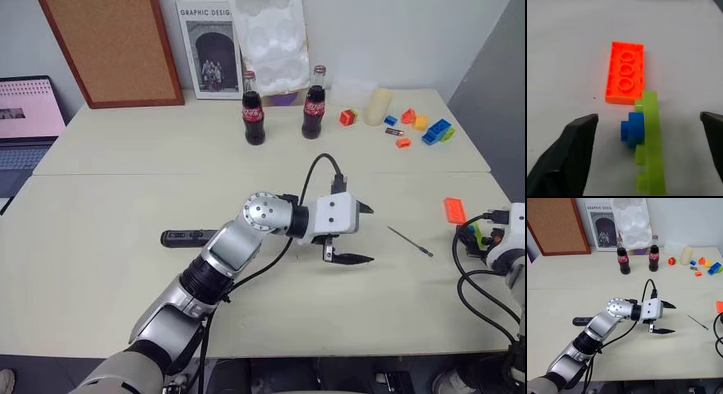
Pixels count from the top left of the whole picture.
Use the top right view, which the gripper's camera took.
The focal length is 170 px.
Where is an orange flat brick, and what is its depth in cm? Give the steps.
Pixel: (625, 73)
Endpoints: (608, 71), (644, 75)
Size in the image = sqrt((644 - 608)^2 + (75 - 71)^2) = 36 px
True size: about 3.3 cm
Depth = focal length * true size / size in the image = 170 * 3.3 / 36 = 15.6 cm
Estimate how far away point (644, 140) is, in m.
0.112
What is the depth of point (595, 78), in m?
0.161
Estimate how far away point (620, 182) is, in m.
0.111
